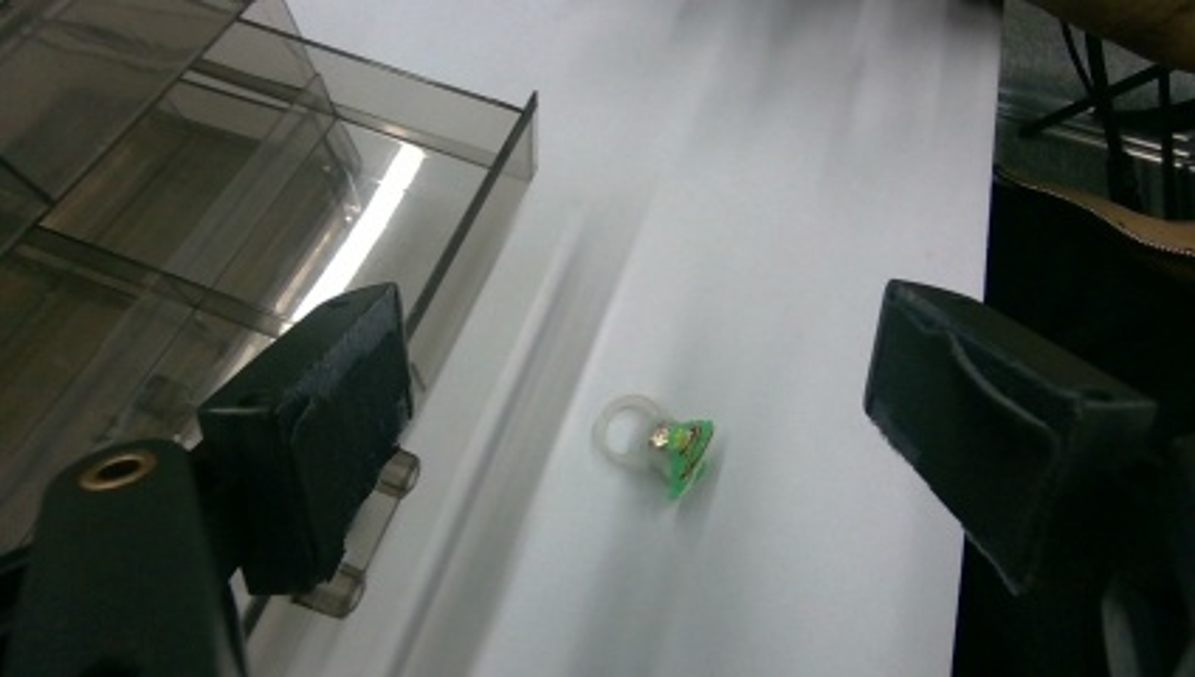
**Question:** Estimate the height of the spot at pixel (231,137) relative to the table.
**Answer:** about 5.1 centimetres

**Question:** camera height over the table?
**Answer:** about 17.5 centimetres

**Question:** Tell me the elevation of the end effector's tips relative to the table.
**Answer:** about 7.5 centimetres

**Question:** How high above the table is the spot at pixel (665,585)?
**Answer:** about 0.0 centimetres

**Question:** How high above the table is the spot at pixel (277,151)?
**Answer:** about 3.7 centimetres

